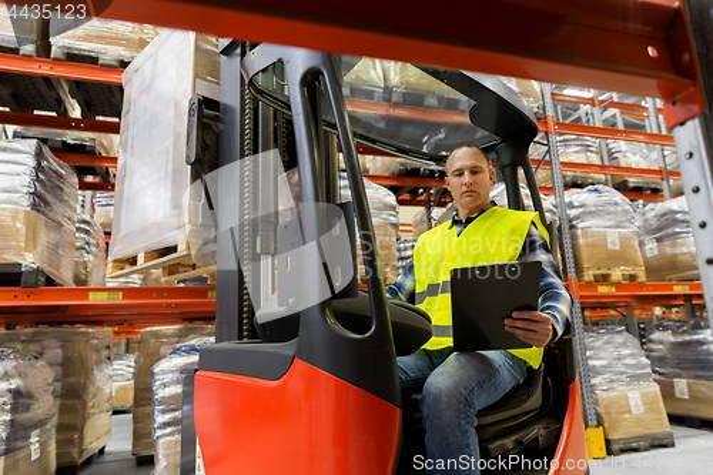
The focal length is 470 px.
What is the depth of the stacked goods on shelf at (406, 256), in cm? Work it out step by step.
Edges: (407, 238), (399, 274)
Real span ≈ 40.7 cm
Span in the image = sqrt((407 - 399)^2 + (274 - 238)^2) = 37 px
Depth = focal length * real span / span in the image = 470 * 40.7 / 37 = 517.0 cm
